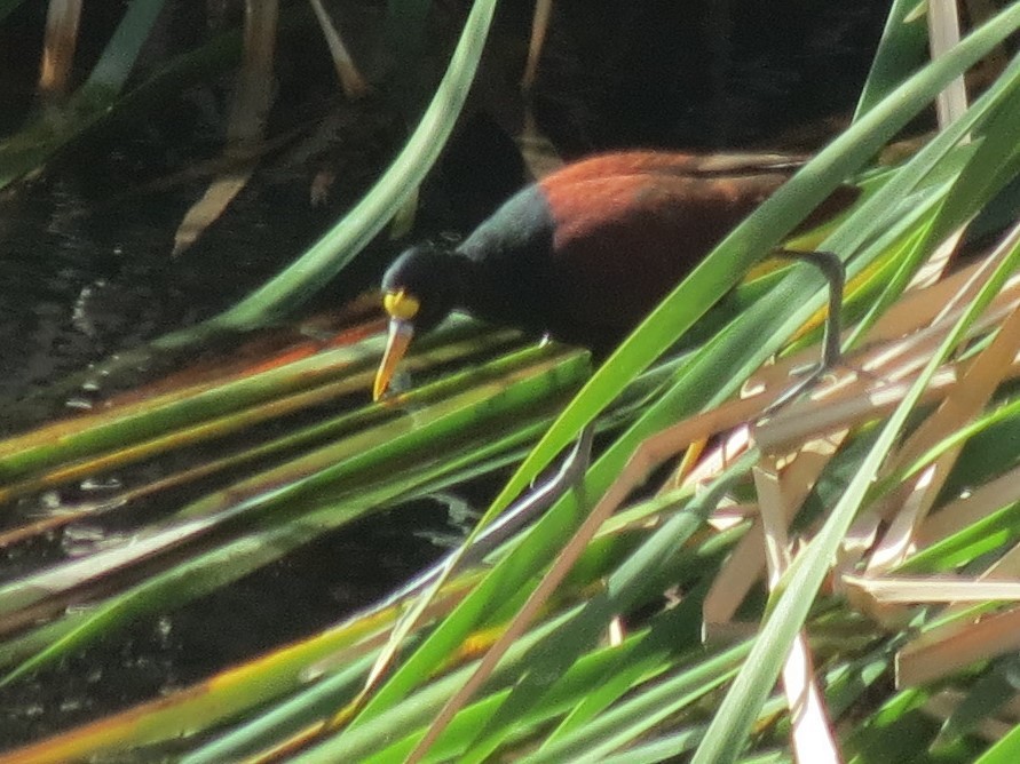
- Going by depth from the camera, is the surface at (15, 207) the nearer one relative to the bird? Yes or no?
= no
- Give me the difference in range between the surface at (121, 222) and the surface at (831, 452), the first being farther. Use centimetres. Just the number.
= 37
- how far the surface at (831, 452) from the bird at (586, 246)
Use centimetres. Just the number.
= 15
